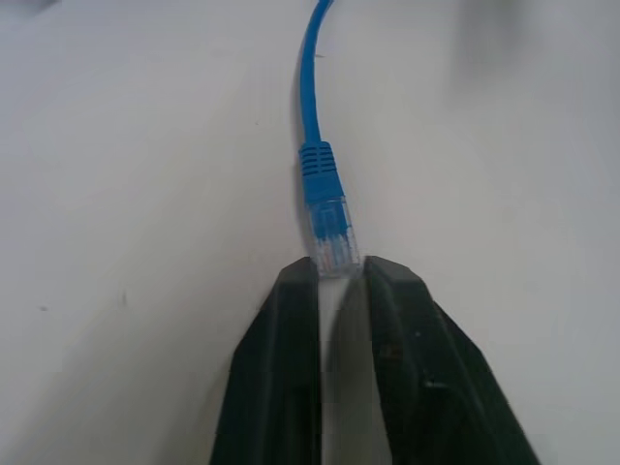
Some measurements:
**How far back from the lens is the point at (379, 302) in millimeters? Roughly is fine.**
81 millimeters.

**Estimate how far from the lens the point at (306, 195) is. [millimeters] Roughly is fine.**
105 millimeters.

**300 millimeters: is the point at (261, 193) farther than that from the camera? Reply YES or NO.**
NO.

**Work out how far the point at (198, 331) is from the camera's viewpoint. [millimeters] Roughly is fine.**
92 millimeters.

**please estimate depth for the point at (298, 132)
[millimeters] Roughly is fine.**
125 millimeters.

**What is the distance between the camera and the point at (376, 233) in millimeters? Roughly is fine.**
109 millimeters.

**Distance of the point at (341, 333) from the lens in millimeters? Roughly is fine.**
95 millimeters.

